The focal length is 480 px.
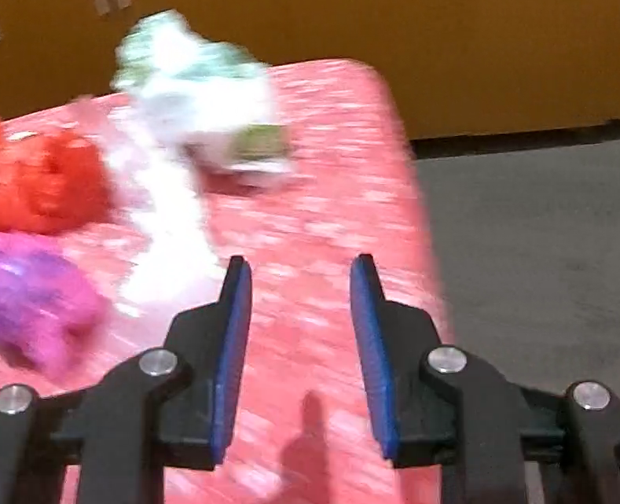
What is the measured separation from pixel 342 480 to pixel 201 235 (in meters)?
0.15

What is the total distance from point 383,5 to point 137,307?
0.86m

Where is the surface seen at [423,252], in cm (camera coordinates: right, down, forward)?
(6.4, 0.1, 26.7)

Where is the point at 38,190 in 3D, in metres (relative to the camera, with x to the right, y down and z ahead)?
(-0.174, -0.032, 0.274)

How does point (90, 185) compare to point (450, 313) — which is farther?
point (450, 313)

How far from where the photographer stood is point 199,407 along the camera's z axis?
0.08 metres

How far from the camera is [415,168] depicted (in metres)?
1.13

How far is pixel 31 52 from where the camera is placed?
101.4cm

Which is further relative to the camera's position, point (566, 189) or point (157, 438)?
point (566, 189)

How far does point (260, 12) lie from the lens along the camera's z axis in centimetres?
91.2

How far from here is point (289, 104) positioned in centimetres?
38.2

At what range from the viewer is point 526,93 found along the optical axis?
98.1 centimetres

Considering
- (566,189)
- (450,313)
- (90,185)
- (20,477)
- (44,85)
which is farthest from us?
(44,85)

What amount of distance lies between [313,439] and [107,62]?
1103 millimetres

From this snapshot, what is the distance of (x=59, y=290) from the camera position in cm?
20.7

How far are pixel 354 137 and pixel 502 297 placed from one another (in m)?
0.60

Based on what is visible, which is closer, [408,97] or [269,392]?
[269,392]

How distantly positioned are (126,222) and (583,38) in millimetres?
1017

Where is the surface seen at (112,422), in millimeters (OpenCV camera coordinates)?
(-30, 28, 68)

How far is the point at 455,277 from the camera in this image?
87.7 centimetres

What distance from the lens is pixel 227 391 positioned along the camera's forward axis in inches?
3.34

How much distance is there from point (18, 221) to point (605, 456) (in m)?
0.33

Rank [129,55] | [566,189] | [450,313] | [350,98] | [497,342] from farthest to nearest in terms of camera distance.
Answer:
[566,189] > [450,313] > [497,342] > [350,98] > [129,55]
